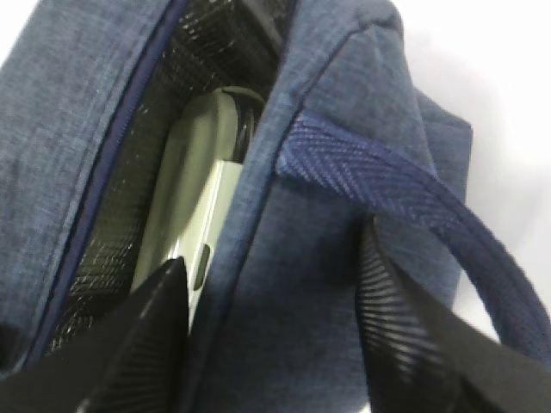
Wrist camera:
(1) Is the handle at <405, 194> more in the foreground than the spot at pixel <439, 345>? Write 1 for yes and 0 for no.
Solution: 0
(2) Tell me the distance from the camera to the spot at pixel <77, 154>.
Solution: 12.6 centimetres
(3) How far is it from the spot at pixel <337, 39> over to the spot at pixel <402, 188>?
Solution: 4.1 centimetres
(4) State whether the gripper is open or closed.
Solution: Open
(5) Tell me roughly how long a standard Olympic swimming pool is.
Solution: About 50 metres
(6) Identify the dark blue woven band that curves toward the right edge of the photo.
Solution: It is a strap attached to the fabric bag.
(7) How far would I have to move to get from the handle at <405, 194> to the spot at pixel <219, 389> in a straight line?
Solution: 6.7 centimetres
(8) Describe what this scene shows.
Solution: A blue fabric bag with a strap lies open on a pale surface, with a green container visible inside. Two dark, blurry gripper fingers reach in from the bottom of the view.
